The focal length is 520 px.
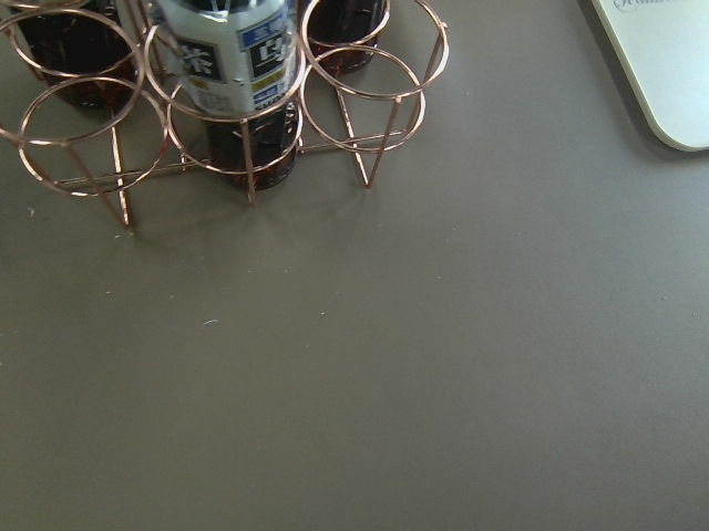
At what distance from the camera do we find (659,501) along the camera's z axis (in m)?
0.36

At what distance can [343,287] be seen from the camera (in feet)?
1.23

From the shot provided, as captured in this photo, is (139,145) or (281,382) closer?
(281,382)

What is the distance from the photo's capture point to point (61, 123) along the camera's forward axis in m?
0.38

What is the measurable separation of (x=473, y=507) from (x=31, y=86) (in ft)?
1.45

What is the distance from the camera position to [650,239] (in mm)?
423

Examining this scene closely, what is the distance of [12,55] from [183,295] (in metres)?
0.24

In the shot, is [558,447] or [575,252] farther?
[575,252]

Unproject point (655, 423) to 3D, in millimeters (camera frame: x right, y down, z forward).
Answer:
(218, 113, 374)

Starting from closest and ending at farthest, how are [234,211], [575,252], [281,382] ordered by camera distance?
1. [281,382]
2. [234,211]
3. [575,252]

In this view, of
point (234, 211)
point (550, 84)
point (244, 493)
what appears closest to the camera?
point (244, 493)

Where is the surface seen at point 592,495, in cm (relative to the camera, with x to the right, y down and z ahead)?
(16.2, 15.5, 35.2)

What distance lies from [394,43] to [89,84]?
248mm

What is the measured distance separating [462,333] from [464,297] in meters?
0.03

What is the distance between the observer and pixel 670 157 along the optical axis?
453 mm

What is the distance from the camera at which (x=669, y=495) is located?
35.9cm

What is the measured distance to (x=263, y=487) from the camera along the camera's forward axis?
32.5 cm

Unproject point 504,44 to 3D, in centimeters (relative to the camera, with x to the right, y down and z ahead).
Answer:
(13.5, -20.3, 46.7)

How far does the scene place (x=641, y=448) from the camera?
1.203 ft

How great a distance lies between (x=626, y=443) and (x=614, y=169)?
223 millimetres

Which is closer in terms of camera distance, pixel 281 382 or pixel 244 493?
pixel 244 493

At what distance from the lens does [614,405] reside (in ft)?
1.23

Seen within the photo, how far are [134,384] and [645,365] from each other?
0.36 m
